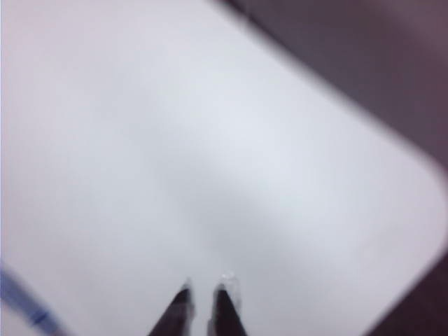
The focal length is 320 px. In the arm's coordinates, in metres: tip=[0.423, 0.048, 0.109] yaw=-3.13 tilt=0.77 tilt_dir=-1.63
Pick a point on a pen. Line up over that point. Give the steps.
Pen: at (20, 300)
Where the gripper would land: (204, 258)
Offset right in the image: about -0.133 m
Offset up in the image: about -0.033 m
Image right, in the arm's axes = (cos(yaw), sin(yaw)) = (cos(-3.13), sin(-3.13)) = (-1.000, -0.012)
Image up, in the arm's axes = (-sin(yaw), cos(yaw)) = (0.012, -1.000)
Move = offset right * image right + offset up * image up = -0.133 * (-1.000, -0.012) + (-0.033) * (0.012, -1.000) = (0.133, 0.035) m
Goal = tip + move = (0.423, 0.048) + (0.133, 0.035) = (0.556, 0.083) m
Length of the move = sqrt(0.133^2 + 0.035^2) = 0.138 m
Already lined up (within 0.02 m)? 0.138 >= 0.02, so no
